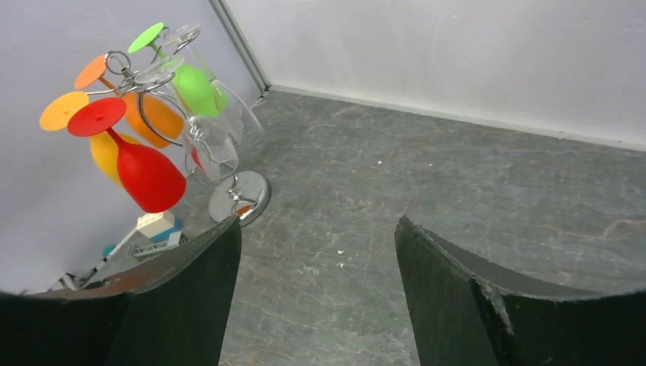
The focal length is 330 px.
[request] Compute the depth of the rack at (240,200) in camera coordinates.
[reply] Looks like 0.695 meters.
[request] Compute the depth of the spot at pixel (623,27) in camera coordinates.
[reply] Looks like 0.421 meters.
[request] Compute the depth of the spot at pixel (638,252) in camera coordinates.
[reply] Looks like 0.413 meters.
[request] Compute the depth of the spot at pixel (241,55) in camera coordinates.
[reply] Looks like 0.951 meters.
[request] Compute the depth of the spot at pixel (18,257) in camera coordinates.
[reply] Looks like 0.697 meters.
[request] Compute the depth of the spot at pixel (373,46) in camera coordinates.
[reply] Looks like 0.682 meters.
